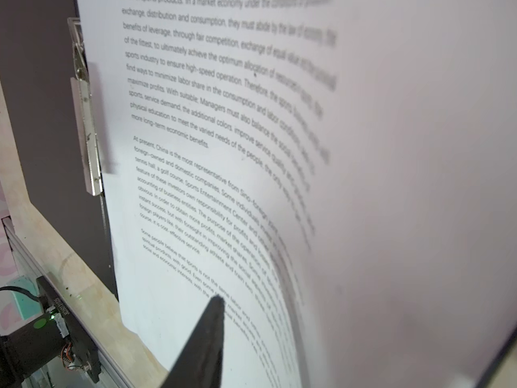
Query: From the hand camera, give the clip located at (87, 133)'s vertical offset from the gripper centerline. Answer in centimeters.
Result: Up: 1.8 cm.
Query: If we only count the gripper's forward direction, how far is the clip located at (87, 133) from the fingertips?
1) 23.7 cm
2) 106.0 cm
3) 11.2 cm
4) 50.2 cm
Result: 3)
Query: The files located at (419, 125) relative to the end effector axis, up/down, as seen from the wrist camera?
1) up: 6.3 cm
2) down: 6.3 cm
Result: 1)
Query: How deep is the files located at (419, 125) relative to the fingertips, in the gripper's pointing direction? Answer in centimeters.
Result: 0.5 cm.
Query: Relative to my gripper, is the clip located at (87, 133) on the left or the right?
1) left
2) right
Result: 1)
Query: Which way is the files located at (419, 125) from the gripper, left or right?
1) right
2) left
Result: 1)
